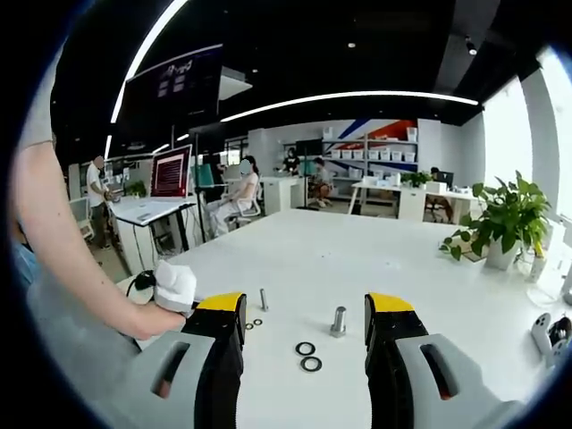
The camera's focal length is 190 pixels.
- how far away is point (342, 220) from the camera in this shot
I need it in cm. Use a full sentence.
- In this image, the depth of point (342, 220) is roughly 101.6 centimeters.
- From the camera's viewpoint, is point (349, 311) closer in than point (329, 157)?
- Yep
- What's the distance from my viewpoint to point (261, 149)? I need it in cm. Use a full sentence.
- The estimated depth of point (261, 149) from the camera is 553.9 centimeters.
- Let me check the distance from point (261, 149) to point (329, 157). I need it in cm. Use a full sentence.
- Measured point to point, point (261, 149) and point (329, 157) are 210.9 centimeters apart.
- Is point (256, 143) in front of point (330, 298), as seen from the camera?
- Nope
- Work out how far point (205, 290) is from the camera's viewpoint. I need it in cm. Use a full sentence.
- The estimated depth of point (205, 290) from the camera is 40.4 centimeters.
